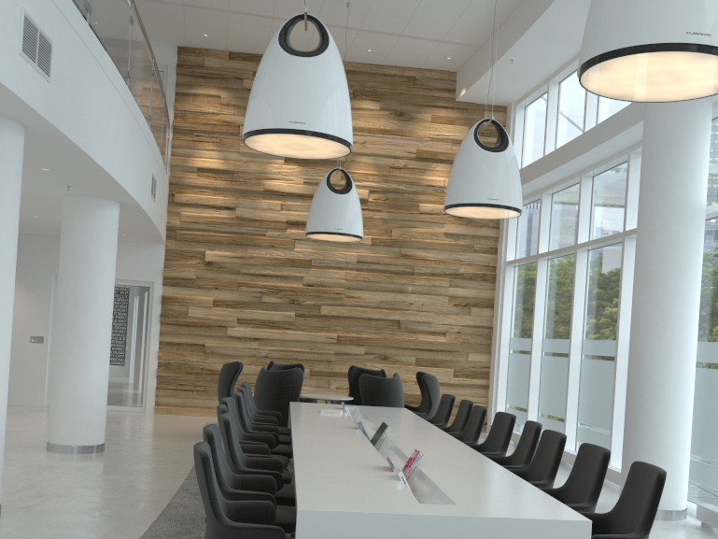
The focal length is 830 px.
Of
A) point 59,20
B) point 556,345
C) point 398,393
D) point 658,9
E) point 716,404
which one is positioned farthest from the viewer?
point 556,345

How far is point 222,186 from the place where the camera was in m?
15.4

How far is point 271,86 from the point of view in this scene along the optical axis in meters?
6.42

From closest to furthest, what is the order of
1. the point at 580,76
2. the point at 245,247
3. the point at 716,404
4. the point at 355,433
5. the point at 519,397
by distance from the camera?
the point at 580,76, the point at 355,433, the point at 716,404, the point at 519,397, the point at 245,247

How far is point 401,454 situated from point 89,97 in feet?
13.9

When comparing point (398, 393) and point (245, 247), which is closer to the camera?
point (398, 393)

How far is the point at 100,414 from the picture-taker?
10.1m

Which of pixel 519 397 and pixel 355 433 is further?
pixel 519 397

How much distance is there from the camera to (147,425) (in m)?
13.2

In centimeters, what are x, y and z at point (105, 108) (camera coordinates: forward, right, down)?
(832, -246, -155)

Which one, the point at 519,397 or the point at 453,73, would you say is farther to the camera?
the point at 453,73

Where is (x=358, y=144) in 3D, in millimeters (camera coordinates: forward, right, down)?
(15612, -12, -2304)

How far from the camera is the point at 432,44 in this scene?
1451 cm

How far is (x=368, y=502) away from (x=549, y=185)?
1012 cm

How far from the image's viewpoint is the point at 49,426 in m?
10.0

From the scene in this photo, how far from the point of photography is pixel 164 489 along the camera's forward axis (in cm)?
799

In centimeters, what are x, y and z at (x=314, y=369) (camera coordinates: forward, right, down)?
(1523, -83, 185)

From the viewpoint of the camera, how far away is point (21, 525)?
6.27 m

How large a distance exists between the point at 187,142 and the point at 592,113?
7259mm

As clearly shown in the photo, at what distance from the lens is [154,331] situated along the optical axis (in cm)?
1516

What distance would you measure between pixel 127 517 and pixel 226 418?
5.33 ft

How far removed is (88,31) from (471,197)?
13.3ft

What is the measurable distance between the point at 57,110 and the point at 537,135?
9.83 meters
